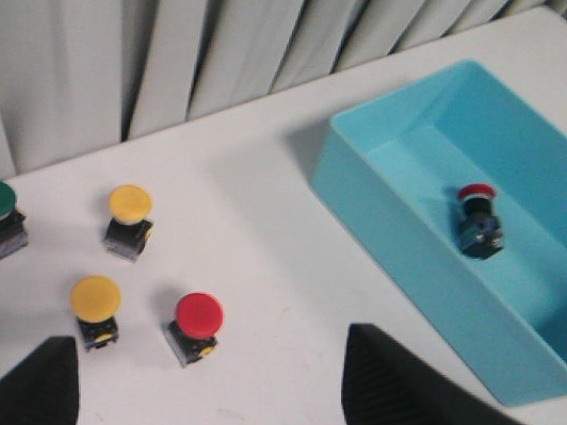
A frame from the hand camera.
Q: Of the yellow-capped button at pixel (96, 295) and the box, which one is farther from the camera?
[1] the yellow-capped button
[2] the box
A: [2]
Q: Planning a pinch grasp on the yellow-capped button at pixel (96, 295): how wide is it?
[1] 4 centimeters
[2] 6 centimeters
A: [1]
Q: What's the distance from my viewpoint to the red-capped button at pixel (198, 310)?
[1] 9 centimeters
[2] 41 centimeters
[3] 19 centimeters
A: [2]
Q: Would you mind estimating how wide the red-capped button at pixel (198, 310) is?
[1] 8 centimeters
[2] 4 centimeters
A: [2]
